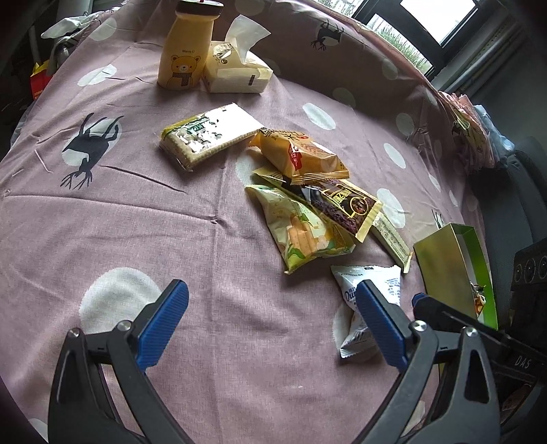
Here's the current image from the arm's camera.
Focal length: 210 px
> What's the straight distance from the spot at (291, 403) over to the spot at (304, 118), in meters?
0.355 m
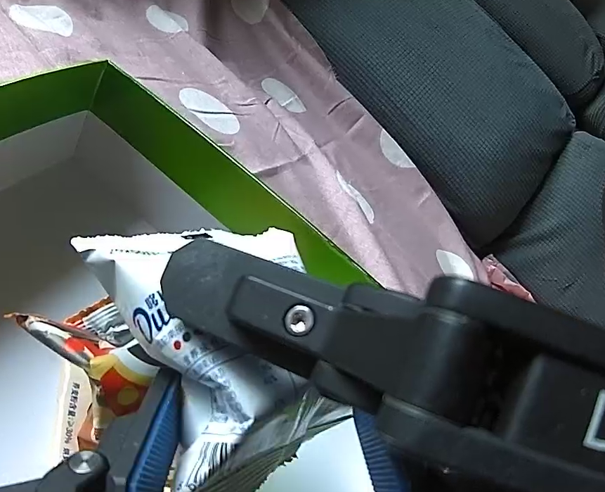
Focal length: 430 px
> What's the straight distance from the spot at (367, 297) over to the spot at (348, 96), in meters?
0.563 m
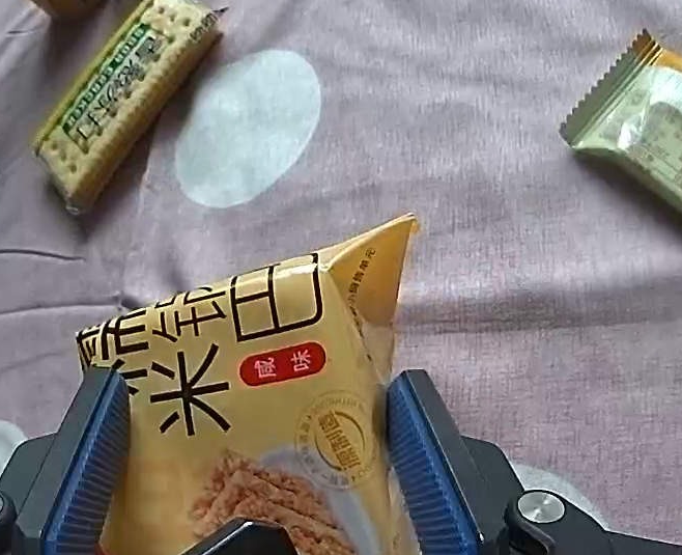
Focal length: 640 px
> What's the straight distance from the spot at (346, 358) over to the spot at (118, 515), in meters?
0.056 m
